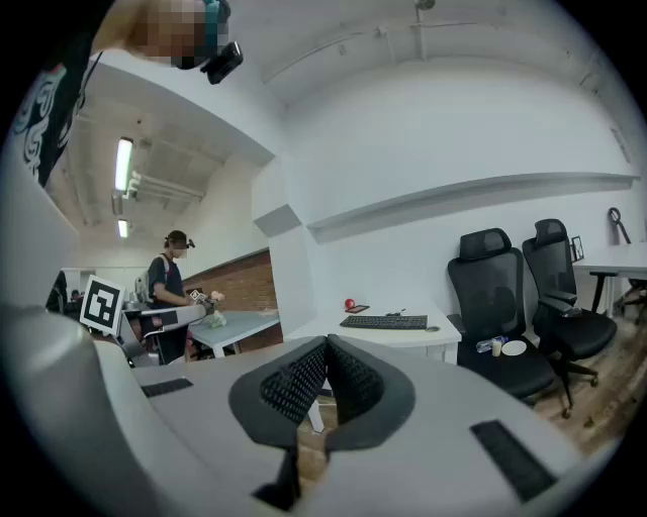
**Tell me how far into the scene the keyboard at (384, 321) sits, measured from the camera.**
That's 72 centimetres.

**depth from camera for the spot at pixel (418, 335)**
It's 52 centimetres away.

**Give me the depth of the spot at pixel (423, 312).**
Looks like 76 centimetres.

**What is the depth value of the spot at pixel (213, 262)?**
About 208 centimetres from the camera.

